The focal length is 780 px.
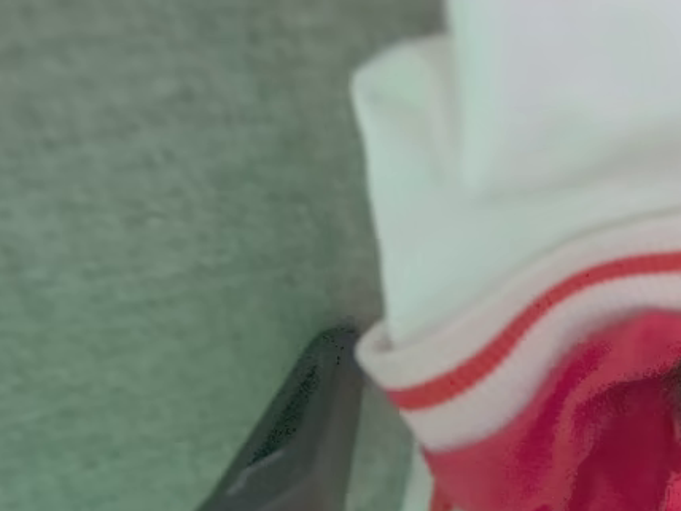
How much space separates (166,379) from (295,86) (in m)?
0.038

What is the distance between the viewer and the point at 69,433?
0.101m

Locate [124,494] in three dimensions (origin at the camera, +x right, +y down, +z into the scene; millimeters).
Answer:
(-26, 29, 104)

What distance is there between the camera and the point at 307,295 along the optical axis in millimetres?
93

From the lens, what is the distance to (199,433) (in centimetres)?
10.1

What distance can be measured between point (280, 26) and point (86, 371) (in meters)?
0.045

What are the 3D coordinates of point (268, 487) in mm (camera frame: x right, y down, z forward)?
(-7, 22, 78)

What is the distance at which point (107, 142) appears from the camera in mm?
88

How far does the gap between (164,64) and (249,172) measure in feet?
0.045

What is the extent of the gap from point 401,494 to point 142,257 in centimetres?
4.8

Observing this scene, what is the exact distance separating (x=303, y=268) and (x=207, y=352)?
0.015m

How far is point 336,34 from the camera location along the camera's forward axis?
8.3 centimetres

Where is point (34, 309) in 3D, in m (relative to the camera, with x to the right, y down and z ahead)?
(-0.033, 0.006, 0.095)

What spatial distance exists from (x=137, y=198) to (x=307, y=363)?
2.6cm

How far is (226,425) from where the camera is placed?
100mm

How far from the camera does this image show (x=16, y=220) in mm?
91

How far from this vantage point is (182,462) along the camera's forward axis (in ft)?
0.336

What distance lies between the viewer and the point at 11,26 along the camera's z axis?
84 mm
